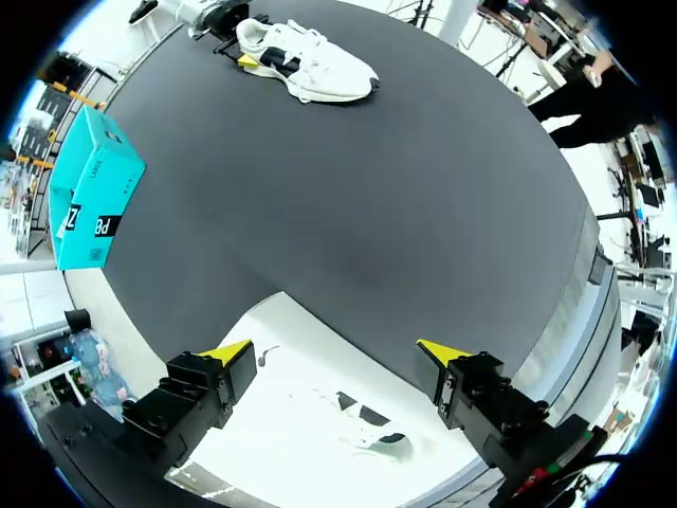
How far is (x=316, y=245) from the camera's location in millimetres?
315

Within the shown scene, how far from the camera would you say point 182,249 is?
31.9 centimetres

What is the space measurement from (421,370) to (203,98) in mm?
548

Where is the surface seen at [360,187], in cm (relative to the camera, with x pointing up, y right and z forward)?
(10.4, 3.5, 31.2)

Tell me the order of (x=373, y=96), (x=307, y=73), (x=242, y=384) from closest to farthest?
(x=242, y=384) → (x=307, y=73) → (x=373, y=96)

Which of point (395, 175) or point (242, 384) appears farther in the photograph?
point (395, 175)

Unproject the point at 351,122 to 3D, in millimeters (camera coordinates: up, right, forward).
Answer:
(220, 25, 309)

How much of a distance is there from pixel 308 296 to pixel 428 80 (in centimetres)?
46.0

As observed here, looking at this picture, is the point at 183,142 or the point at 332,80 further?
the point at 183,142

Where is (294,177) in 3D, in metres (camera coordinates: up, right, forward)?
(0.123, -0.062, 0.313)

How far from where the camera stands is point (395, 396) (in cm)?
23.2

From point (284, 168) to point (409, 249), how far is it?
223 mm

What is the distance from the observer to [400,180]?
311 millimetres

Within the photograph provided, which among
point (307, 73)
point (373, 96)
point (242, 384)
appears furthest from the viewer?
point (373, 96)

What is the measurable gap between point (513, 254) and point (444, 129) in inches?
9.97

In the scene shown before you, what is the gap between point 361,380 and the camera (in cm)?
21.8

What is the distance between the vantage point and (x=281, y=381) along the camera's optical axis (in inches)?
10.17

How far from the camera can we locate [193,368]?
0.062 m

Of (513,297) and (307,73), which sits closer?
(307,73)

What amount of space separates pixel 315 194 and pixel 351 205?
5.5 centimetres

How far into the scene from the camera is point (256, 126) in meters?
0.312

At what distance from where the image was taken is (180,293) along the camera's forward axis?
1.052ft

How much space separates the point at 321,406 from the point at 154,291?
0.362 metres
